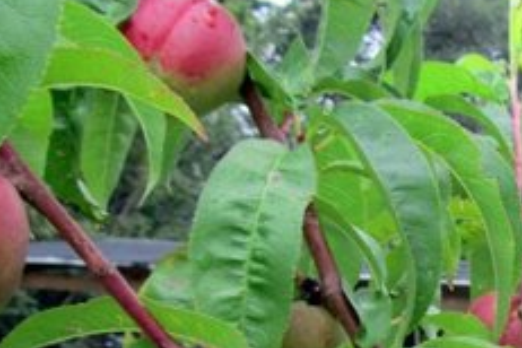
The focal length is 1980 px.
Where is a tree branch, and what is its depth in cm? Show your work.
Location: (310, 224)
Endpoints: (247, 77), (355, 344)
Size in pixels = √((355 − 247)² + (344 − 77)²) = 288 px
Real size ≈ 11.3 cm
Distance from the camera = focal length × real size / size in pixels = 1980 × 11.3 / 288 = 77.7 cm
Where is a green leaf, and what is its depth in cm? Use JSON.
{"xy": [109, 324], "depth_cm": 69.9}
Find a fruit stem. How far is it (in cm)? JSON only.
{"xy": [157, 333], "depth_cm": 67.8}
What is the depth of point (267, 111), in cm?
80.4
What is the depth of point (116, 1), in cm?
78.6
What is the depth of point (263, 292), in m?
0.68
